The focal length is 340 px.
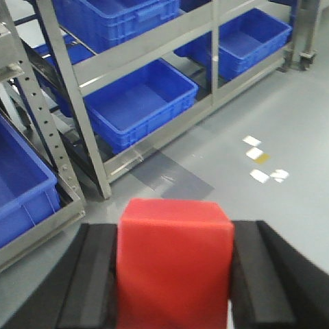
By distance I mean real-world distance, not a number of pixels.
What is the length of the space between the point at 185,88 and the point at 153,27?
32.3 cm

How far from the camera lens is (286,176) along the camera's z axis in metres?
1.36

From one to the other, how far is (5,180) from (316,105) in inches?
55.92

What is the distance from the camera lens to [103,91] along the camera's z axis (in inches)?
64.70

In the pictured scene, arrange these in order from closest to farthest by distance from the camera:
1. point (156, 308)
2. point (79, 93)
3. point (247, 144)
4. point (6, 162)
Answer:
point (156, 308), point (79, 93), point (6, 162), point (247, 144)

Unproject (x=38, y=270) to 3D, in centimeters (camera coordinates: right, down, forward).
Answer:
(-44.9, 37.6, 123.7)

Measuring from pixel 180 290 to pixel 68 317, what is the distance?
0.123ft

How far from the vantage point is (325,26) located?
7.294 ft

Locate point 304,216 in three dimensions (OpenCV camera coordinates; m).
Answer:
(0.501, 0.185, 1.215)

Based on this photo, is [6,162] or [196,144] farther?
[196,144]

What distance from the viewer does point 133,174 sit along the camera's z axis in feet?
4.92

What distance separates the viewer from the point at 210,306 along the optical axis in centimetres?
10.4

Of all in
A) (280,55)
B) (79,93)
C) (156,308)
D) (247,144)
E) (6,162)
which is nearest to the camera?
(156,308)

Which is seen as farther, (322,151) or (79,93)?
(322,151)

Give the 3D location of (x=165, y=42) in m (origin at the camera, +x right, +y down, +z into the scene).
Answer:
(0.004, -0.471, 1.292)

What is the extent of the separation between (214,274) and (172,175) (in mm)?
1359

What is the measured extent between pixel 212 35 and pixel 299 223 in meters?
0.88

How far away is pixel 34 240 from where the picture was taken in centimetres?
114.5

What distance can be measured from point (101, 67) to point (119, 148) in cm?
38.2

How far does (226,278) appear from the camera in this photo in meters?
0.10

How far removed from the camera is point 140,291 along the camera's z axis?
10.2 centimetres

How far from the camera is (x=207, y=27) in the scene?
1.42 meters

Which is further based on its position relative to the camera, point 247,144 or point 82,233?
point 247,144
